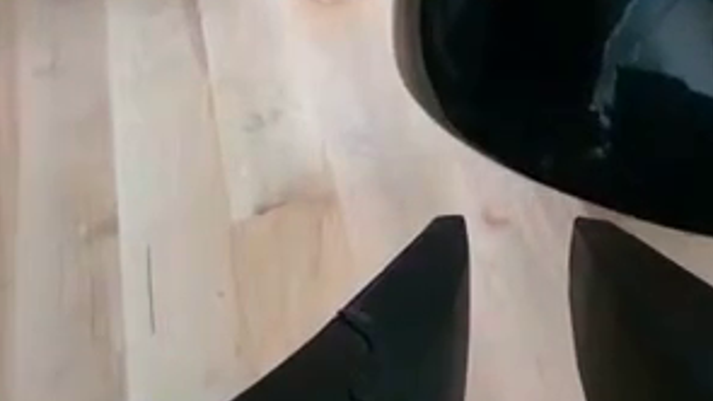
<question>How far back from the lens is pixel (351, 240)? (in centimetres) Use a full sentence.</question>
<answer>In this image, the depth of pixel (351, 240) is roughly 30.7 centimetres.</answer>
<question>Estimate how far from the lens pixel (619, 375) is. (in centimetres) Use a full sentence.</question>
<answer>The estimated depth of pixel (619, 375) from the camera is 8.5 centimetres.</answer>
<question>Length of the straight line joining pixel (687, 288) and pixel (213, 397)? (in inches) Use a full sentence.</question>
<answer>Going straight from pixel (687, 288) to pixel (213, 397) covers 9.3 inches.</answer>
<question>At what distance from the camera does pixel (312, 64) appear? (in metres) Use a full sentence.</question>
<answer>From where the picture was taken, pixel (312, 64) is about 0.353 metres away.</answer>
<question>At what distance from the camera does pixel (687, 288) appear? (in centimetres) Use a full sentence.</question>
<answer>In camera coordinates, pixel (687, 288) has a depth of 8.0 centimetres.</answer>
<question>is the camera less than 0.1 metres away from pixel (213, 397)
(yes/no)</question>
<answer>No.</answer>
